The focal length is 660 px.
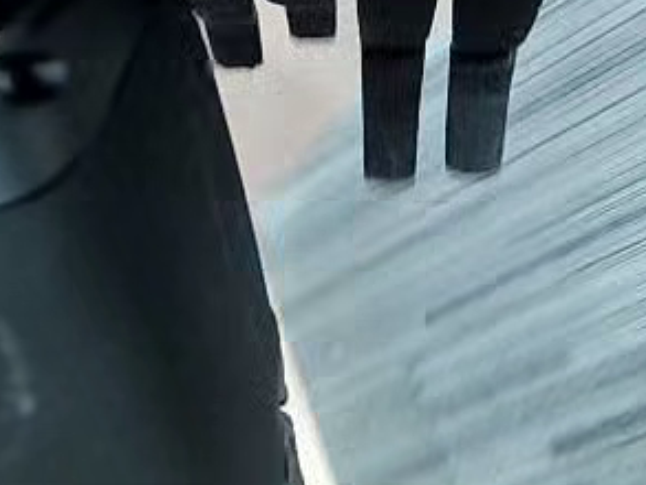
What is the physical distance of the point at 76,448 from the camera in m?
0.069

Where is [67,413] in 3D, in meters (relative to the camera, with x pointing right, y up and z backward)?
(-0.024, -0.016, -0.066)

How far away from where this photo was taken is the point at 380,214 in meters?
0.647

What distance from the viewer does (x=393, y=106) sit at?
14.9 cm

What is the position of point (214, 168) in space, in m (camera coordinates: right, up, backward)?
(-0.012, 0.008, -0.073)

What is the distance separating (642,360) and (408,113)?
1.507ft

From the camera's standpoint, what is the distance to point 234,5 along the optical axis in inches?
4.31

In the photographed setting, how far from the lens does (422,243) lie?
62.2 centimetres

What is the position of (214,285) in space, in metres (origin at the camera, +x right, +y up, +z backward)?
(-0.012, -0.004, -0.074)

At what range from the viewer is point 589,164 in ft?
1.820

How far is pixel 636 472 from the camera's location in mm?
521

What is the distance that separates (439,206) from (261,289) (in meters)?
0.543

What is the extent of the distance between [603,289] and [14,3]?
0.557 metres

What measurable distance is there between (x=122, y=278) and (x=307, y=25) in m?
0.080

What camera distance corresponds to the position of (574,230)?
557 millimetres

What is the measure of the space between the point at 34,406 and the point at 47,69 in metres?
0.032

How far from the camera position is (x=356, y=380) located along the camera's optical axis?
64.2 centimetres
